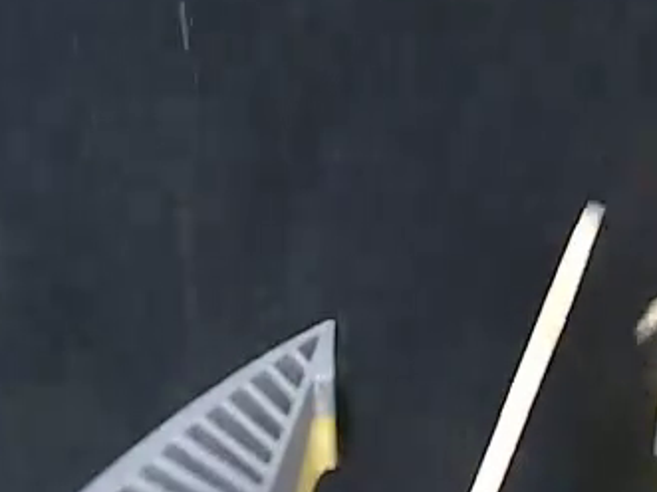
How far is the black table at column 175, row 48 from where the picture was taken? (Unit: cm)
Answer: 19.3 centimetres
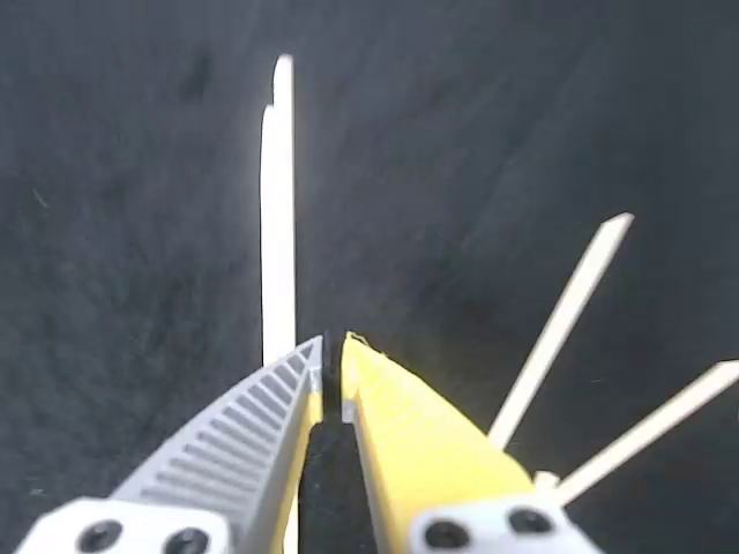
How far is the pale chopstick at column 277, row 208 from where the picture was taken? (Unit: cm)
Answer: 18.9 centimetres
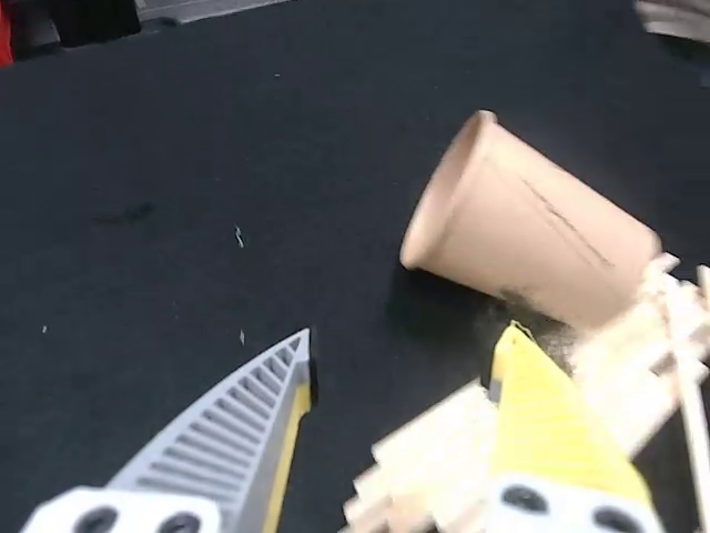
How far is the paper cup at column 521, row 228 from where the picture was taken? (Unit: cm)
Answer: 18.9 centimetres
